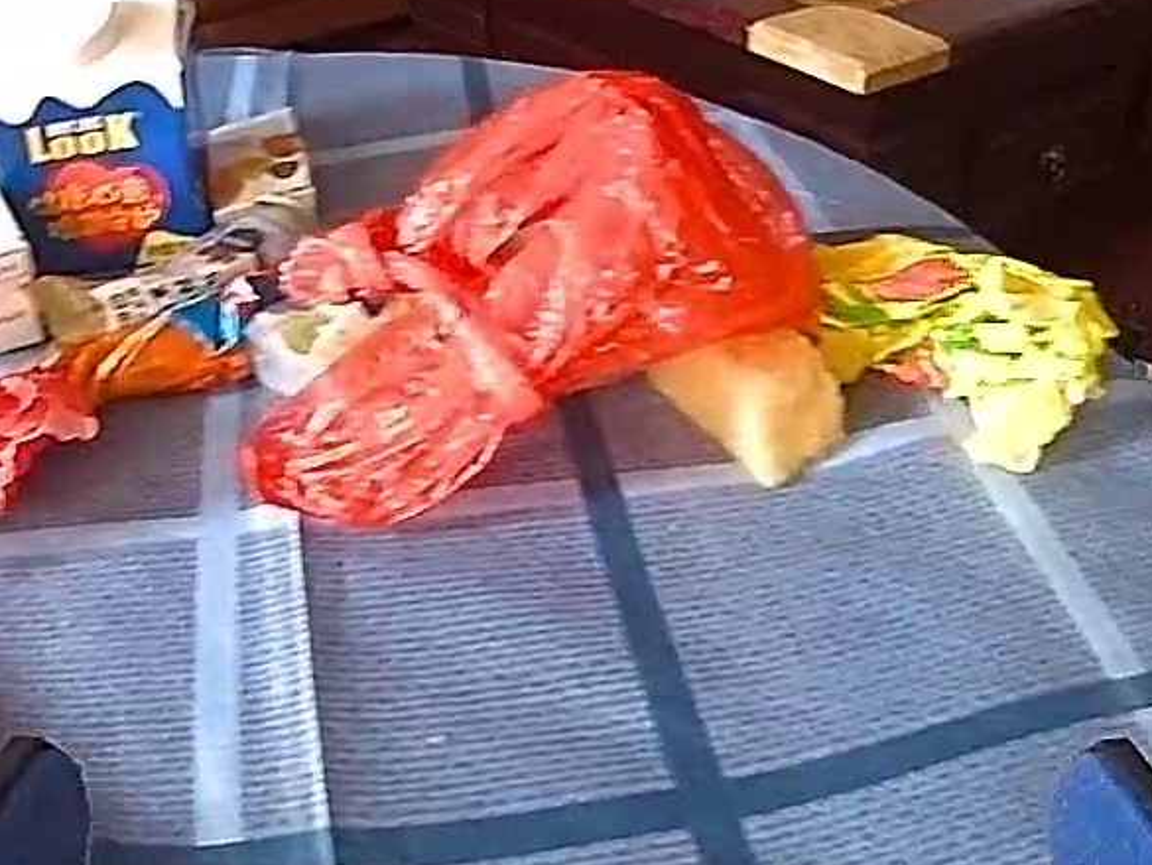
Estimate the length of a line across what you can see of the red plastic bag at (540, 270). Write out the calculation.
Real size ≈ 14.0 cm
Edge pixels: (300, 390), (758, 162)
Size in pixels = √((758 − 300)² + (390 − 162)²) = 512 px
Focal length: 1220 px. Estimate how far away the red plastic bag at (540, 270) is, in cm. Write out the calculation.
Depth = focal length × real size / size in pixels = 1220 × 14.0 / 512 = 33.4 cm
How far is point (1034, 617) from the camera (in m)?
0.279
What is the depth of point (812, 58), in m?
1.060
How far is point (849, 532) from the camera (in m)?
0.312
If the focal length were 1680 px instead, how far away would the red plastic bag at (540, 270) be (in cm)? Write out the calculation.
Depth = focal length × real size / size in pixels = 1680 × 14.0 / 512 = 45.9 cm
